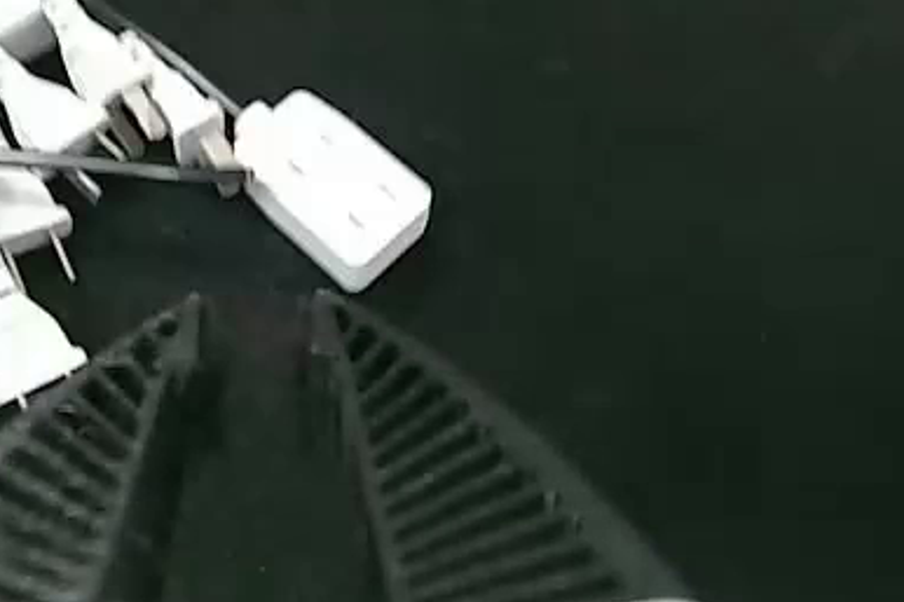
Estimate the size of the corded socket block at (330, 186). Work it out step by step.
True size ≈ 4.9 cm
Edges: (247, 111), (403, 252)
Size in the image = √((403 - 247)² + (252 - 111)²) = 210 px
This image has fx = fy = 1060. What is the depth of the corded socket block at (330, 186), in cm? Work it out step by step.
Depth = focal length · true size / size in the image = 1060 · 4.9 / 210 = 24.7 cm
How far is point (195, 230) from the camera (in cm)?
24.8
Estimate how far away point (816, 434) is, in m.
0.238
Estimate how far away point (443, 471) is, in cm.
10.2
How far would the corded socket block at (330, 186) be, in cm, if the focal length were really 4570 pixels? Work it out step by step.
Depth = focal length · true size / size in the image = 4570 · 4.9 / 210 = 106.6 cm
